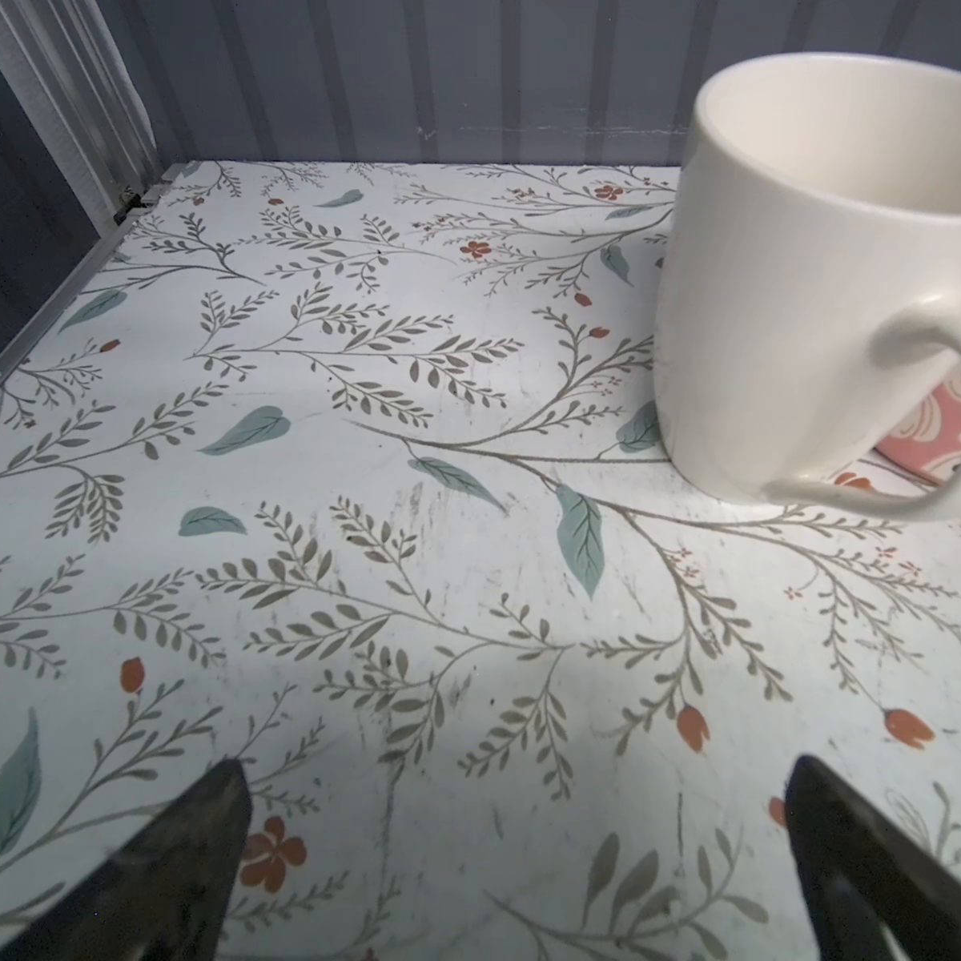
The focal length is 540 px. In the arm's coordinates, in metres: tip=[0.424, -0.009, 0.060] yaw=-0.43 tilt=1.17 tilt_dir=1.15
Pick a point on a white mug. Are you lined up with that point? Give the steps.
White mug: pixel (881, 188)
Spot straight below the gripper: (517, 841)
Offset right in the picture ≈ 0.108 m
Offset up in the picture ≈ 0.139 m
Picture right, in the arm's axes = (cos(yaw), sin(yaw)) = (cos(-0.43), sin(-0.43)) = (0.909, -0.417)
Picture up, in the arm's axes = (-sin(yaw), cos(yaw)) = (0.417, 0.909)
Move = offset right × picture right + offset up × picture up = 0.108 × (0.909, -0.417) + 0.139 × (0.417, 0.909) = (0.156, 0.081) m
Goal = tip + move = (0.424, -0.009) + (0.156, 0.081) = (0.580, 0.072) m
Distance to move = √(0.156² + 0.081²) = 0.176 m
Lined up (within 0.02 m)? 0.176 ≥ 0.02, so no
